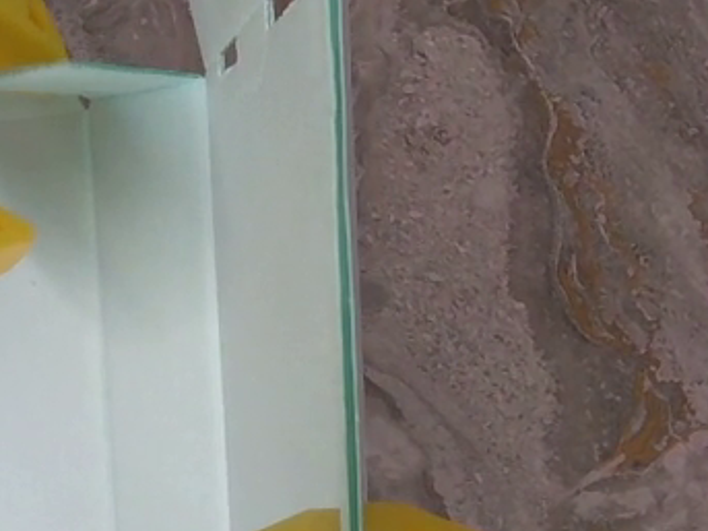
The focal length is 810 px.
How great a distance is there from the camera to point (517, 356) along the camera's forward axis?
0.273 metres

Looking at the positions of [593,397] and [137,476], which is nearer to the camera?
[137,476]

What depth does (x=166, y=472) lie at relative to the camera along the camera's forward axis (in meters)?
0.224

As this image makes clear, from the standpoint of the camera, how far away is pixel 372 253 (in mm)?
279

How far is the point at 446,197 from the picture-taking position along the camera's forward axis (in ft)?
0.924

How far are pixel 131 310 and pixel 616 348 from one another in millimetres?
158

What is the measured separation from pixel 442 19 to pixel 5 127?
0.154m

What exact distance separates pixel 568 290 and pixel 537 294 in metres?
0.011

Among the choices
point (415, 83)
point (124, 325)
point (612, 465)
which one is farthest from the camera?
point (415, 83)

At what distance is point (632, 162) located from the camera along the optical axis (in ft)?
0.924

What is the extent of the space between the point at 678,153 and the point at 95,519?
224 millimetres

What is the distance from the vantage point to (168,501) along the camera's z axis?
0.224m

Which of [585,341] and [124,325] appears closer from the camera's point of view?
[124,325]

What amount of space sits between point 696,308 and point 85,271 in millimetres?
198

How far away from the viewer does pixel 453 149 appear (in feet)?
0.931

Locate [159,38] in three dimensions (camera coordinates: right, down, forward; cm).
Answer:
(-7.1, -8.4, 29.3)

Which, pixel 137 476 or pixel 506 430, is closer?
pixel 137 476

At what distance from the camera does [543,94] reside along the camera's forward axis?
0.286 m

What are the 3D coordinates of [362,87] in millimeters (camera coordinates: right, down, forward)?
(3, -64, 288)

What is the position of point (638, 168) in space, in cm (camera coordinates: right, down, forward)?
(9.9, -3.4, 28.1)

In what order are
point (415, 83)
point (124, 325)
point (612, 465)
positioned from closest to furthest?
point (124, 325)
point (612, 465)
point (415, 83)

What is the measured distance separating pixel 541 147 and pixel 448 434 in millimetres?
104

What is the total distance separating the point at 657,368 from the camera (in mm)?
271
